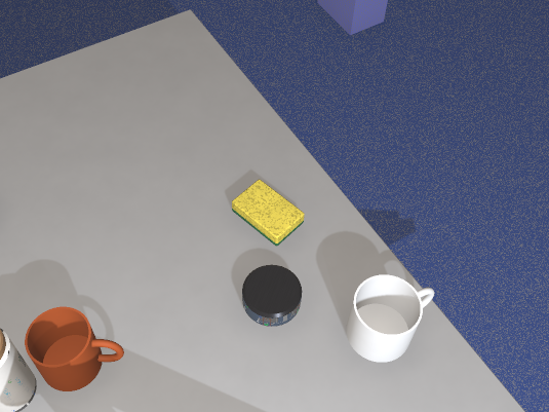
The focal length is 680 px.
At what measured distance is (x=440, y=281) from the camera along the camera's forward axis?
183.1 centimetres

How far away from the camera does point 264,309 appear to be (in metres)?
0.94

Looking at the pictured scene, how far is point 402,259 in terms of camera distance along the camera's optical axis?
1.87 meters

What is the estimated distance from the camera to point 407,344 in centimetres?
92.4

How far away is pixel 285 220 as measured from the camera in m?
1.04

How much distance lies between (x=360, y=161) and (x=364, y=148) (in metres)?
0.06

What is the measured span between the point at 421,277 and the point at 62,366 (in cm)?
119.9

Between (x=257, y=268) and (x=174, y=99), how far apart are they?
15.74 inches

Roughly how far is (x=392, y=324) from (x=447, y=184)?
1.14m

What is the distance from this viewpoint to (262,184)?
107.8cm

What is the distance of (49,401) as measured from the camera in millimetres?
890

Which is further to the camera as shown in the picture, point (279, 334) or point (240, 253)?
point (240, 253)

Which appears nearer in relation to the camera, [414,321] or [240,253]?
[414,321]

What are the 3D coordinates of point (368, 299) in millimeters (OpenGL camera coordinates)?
(135, -133, -971)

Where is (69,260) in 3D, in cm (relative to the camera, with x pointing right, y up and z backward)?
(-31.0, -8.2, -101.5)

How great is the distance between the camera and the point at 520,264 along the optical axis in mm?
1869
